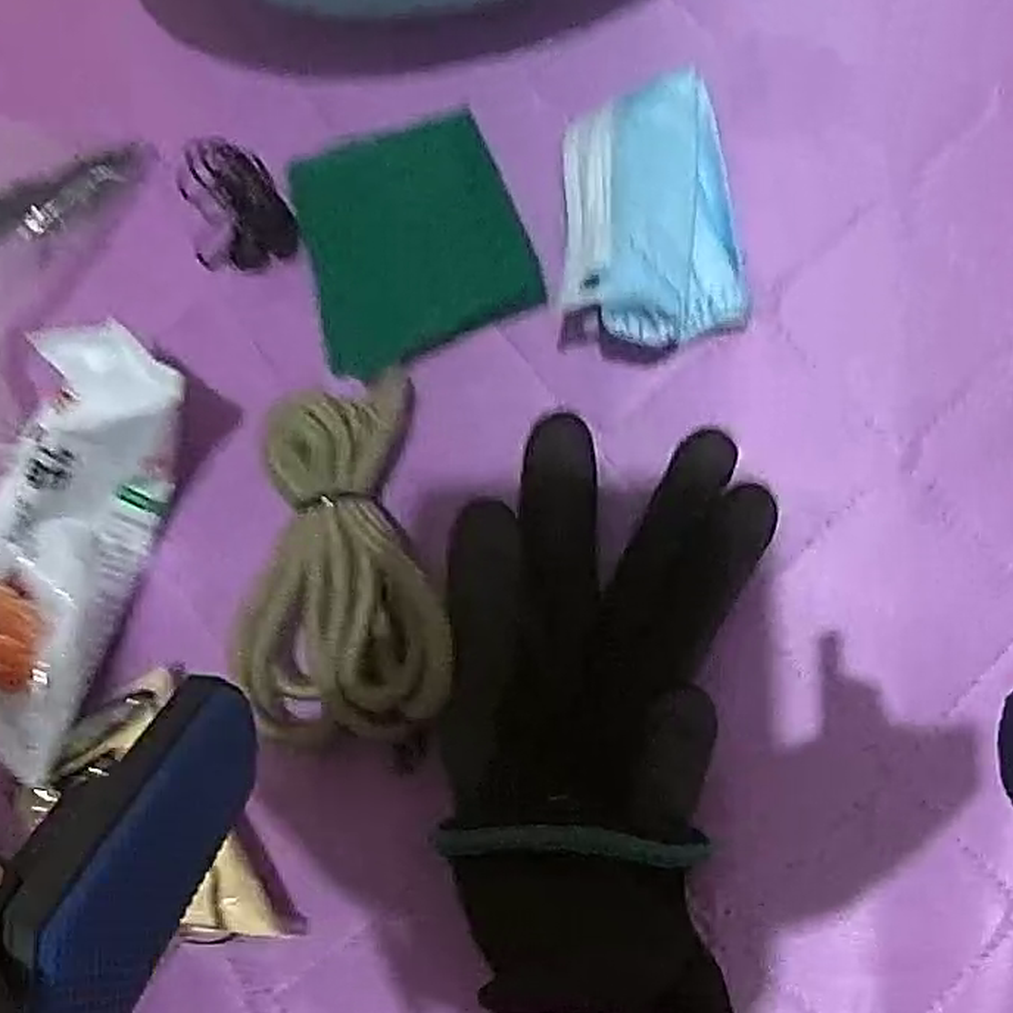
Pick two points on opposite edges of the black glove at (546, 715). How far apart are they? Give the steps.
Physical size ≈ 6.1 cm
Opposite edges: (447, 707), (715, 731)
Apparent size = sqrt((715 - 447)^2 + (731 - 707)^2) = 269 px
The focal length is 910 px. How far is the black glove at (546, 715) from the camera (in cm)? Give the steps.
Depth = focal length * physical size / apparent size = 910 * 6.1 / 269 = 20.6 cm
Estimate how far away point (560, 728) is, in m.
0.20
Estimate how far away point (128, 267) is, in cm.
26.4
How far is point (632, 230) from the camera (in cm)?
22.3
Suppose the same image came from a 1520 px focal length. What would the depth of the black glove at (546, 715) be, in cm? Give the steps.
Depth = focal length * physical size / apparent size = 1520 * 6.1 / 269 = 34.5 cm
